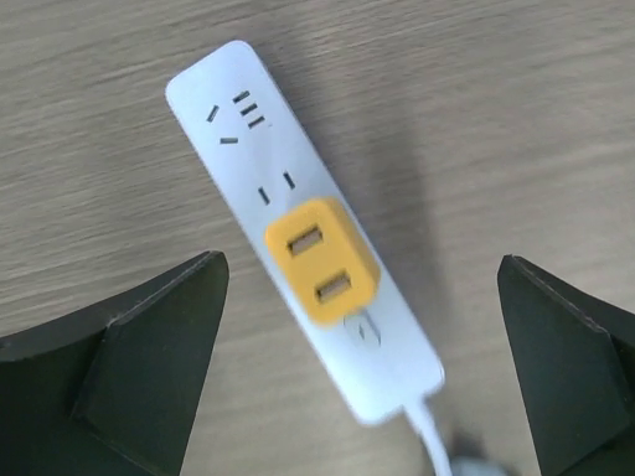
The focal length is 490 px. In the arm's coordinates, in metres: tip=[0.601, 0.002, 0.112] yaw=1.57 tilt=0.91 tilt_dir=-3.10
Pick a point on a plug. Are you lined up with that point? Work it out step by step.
Plug: pixel (320, 262)
Spot straight below the gripper: (362, 261)
Error right in the image ≈ -0.014 m
Error up in the image ≈ 0.000 m
Image right, in the arm's axes = (cos(yaw), sin(yaw)) = (cos(1.57), sin(1.57)) = (0.001, 1.000)
Image up, in the arm's axes = (-sin(yaw), cos(yaw)) = (-1.000, 0.001)
Move = error right × image right + error up × image up = -0.014 × (0.001, 1.000) + 0.000 × (-1.000, 0.001) = (0.000, -0.014) m
Target = tip + move = (0.601, 0.002) + (0.000, -0.014) = (0.601, -0.012) m
Length of the move = √(0.000² + (-0.014)²) = 0.014 m
Lined up (within 0.02 m)? 0.014 < 0.02, so yes
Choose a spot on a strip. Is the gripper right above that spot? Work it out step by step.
Strip: pixel (232, 132)
Spot straight below the gripper: (362, 261)
Error right in the image ≈ -0.059 m
Error up in the image ≈ 0.052 m
Image right, in the arm's axes = (cos(yaw), sin(yaw)) = (cos(1.57), sin(1.57)) = (0.001, 1.000)
Image up, in the arm's axes = (-sin(yaw), cos(yaw)) = (-1.000, 0.001)
Move = error right × image right + error up × image up = -0.059 × (0.001, 1.000) + 0.052 × (-1.000, 0.001) = (-0.052, -0.059) m
Target = tip + move = (0.601, 0.002) + (-0.052, -0.059) = (0.549, -0.057) m
Length of the move = √((-0.052)² + (-0.059)²) = 0.079 m
Lined up (within 0.02 m)? 0.079 ≥ 0.02, so no
